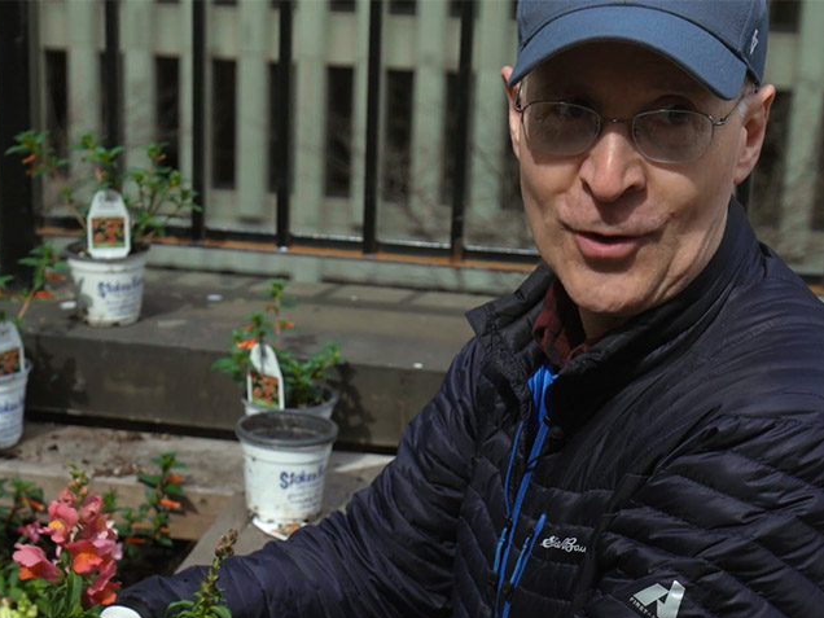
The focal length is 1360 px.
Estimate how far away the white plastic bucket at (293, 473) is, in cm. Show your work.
Opposite edges: (286, 409), (286, 537)
Real span ≈ 31.1 cm
Span in pixels = 537 - 409 = 128 px
Depth = focal length × real span / span in pixels = 1360 × 31.1 / 128 = 330.4 cm
